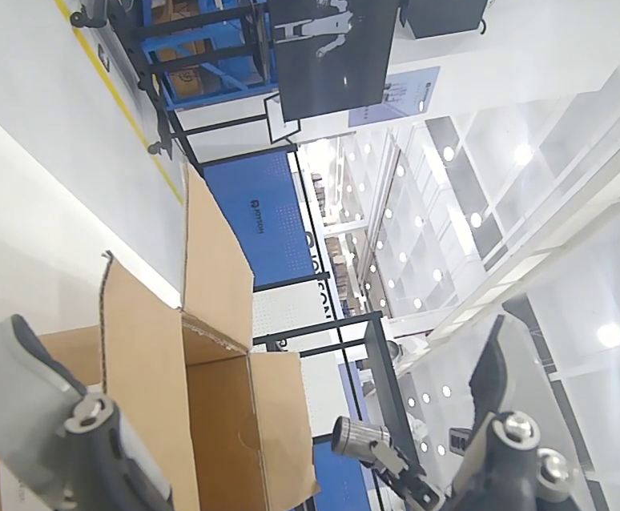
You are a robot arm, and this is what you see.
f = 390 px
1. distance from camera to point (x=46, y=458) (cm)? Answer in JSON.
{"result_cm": 7.6}
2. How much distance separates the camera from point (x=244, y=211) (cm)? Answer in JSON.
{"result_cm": 376.9}
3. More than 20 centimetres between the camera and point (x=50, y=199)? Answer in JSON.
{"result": true}
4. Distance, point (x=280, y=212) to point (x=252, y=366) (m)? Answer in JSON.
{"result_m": 3.275}
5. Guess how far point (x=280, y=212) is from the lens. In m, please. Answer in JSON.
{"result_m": 3.751}
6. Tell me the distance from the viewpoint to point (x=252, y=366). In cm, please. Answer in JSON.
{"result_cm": 53.1}
